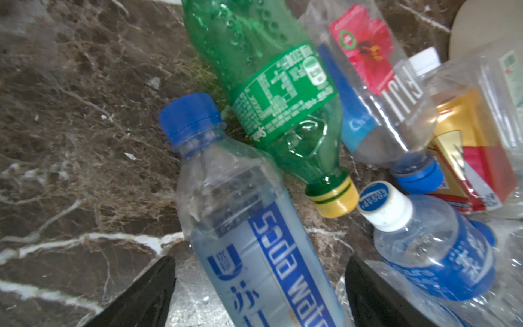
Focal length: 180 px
With pixel x growing to the right, is the x of the green bottle @ x=268, y=79 minus the x of the Fiji bottle @ x=376, y=84 negative or positive? Negative
If the green bottle @ x=268, y=79 got shoved away from the Fiji bottle @ x=376, y=84, would it move to the right from the camera's view? No
